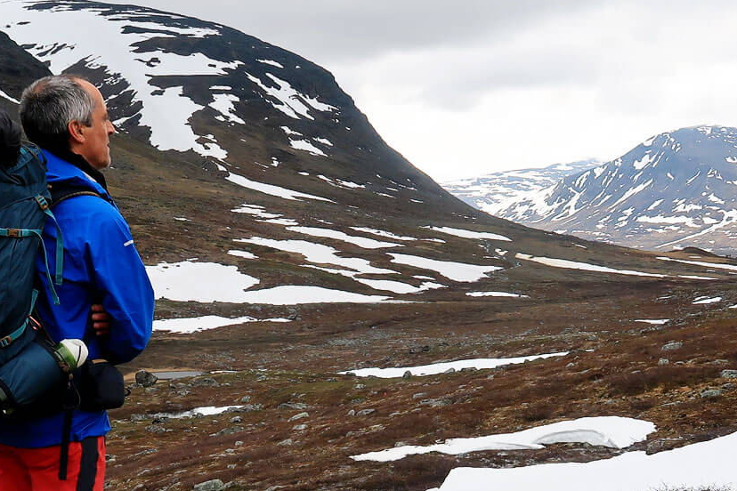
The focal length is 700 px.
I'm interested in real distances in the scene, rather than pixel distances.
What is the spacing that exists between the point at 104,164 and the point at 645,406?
924 inches

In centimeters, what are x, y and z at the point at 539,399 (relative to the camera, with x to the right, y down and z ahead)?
(742, 670, 2908)

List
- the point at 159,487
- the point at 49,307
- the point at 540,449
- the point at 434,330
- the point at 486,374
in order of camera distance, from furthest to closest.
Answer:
the point at 434,330, the point at 486,374, the point at 159,487, the point at 540,449, the point at 49,307

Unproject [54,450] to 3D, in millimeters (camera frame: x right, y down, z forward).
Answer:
(-1877, 1276, 4532)

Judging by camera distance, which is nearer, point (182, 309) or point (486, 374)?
point (486, 374)

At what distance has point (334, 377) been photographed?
4904 centimetres

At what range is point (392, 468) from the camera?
20.8m

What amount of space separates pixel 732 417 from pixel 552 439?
20.1 ft

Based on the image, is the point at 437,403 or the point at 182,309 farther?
the point at 182,309

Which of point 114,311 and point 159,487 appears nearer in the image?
point 114,311

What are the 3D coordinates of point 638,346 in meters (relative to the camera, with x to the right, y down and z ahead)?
(15.31, 5.70, 37.53)

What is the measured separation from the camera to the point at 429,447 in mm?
23585

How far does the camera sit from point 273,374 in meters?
52.3

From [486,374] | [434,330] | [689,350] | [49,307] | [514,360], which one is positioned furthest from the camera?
[434,330]

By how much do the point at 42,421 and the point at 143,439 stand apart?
3508 centimetres

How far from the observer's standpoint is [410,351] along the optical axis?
187ft

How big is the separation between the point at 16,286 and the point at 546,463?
17.5m

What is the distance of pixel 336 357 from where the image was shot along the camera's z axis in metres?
59.5

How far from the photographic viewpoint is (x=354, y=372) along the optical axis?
5022cm

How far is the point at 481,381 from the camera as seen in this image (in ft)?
121

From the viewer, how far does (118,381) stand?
470 cm

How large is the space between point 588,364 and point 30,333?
34026mm

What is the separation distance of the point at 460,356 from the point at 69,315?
49492 millimetres
